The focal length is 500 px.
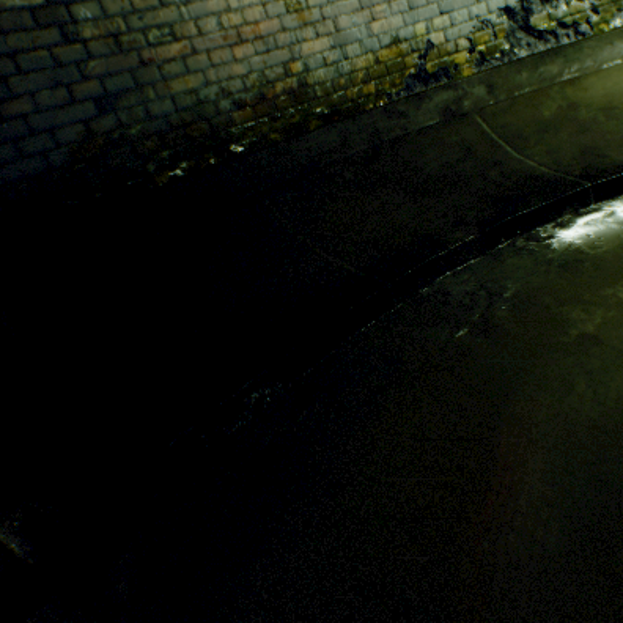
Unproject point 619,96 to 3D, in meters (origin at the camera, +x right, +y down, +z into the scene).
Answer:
(2.09, -1.46, 3.07)

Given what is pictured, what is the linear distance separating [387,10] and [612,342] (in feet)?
9.55

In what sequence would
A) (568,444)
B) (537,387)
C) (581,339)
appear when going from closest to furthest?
(568,444) < (537,387) < (581,339)

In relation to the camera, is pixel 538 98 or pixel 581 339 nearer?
pixel 581 339

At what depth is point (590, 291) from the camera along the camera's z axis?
174 cm

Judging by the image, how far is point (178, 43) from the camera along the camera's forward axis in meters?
2.94

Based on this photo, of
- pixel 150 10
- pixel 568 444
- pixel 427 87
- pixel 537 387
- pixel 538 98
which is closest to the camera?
pixel 568 444

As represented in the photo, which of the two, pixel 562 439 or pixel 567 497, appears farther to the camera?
pixel 562 439

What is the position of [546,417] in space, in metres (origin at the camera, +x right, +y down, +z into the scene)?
(0.63, 0.28, 1.30)

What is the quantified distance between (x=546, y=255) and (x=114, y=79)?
8.05ft

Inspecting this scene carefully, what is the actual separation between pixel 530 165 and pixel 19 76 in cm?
276

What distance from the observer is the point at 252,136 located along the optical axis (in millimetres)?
3270

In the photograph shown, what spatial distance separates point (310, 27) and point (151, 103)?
46.3 inches

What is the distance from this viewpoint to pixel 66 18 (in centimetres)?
263

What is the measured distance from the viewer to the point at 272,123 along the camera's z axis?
10.9 feet

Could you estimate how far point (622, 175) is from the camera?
2.34 meters

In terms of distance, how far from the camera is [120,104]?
9.34 feet

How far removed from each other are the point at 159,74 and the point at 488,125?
216 centimetres

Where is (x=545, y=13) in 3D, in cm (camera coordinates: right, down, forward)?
(172, -220, 334)

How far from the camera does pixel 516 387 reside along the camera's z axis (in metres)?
1.45

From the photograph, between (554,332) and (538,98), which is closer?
(554,332)

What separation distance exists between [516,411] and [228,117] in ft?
8.50

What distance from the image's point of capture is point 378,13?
3.31 metres
